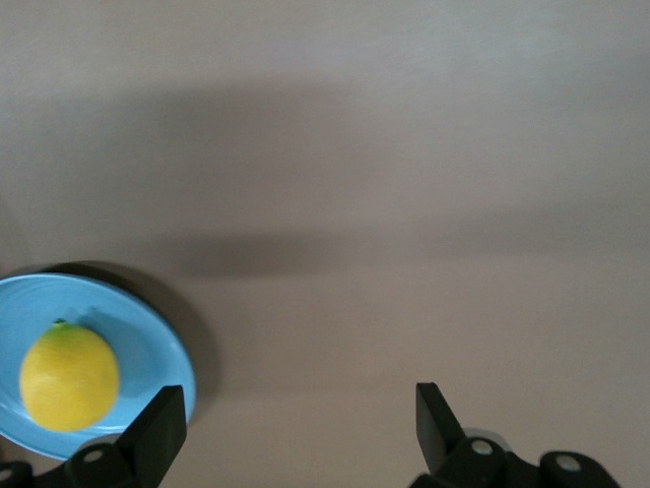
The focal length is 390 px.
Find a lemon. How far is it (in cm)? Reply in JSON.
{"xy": [68, 370], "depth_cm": 28.7}
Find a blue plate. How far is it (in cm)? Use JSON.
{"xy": [152, 356], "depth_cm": 33.7}
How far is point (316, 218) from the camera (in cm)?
30.1
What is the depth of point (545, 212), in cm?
30.0
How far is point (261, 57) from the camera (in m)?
0.26
